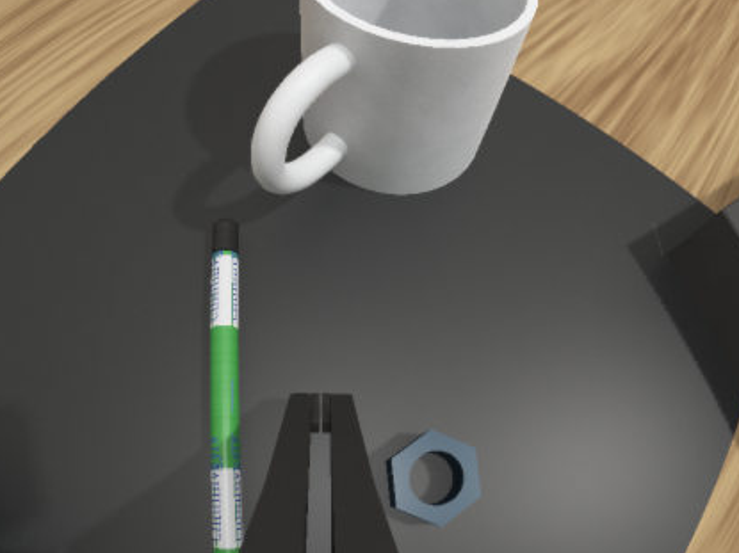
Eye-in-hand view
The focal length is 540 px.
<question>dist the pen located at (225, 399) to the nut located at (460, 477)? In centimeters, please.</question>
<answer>Straight line: 7.6 centimeters.</answer>
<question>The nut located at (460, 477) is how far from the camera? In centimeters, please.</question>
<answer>About 15.6 centimeters from the camera.</answer>
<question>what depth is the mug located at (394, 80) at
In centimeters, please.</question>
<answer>14.5 centimeters.</answer>
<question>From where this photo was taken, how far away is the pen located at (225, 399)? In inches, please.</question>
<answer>Roughly 6.2 inches.</answer>
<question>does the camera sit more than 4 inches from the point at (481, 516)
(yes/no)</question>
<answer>Yes</answer>
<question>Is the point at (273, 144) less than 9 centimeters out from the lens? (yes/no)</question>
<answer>No</answer>
